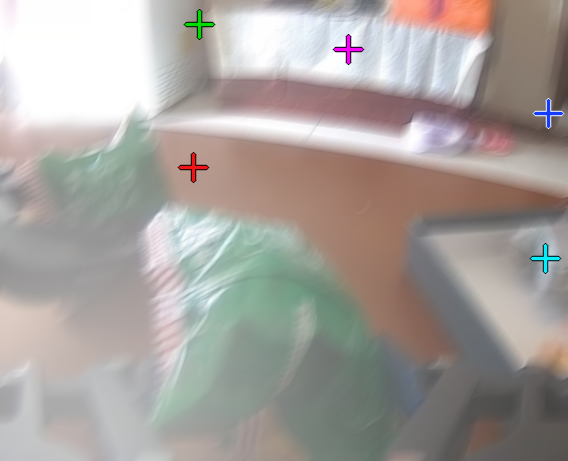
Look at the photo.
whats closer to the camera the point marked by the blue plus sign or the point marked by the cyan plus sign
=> The point marked by the cyan plus sign
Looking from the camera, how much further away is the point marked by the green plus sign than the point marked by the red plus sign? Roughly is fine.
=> 1.72m
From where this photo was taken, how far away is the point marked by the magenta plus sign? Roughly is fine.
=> 1.72m
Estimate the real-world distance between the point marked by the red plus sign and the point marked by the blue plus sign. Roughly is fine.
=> 2.16m
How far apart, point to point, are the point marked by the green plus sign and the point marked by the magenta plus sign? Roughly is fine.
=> 0.94m
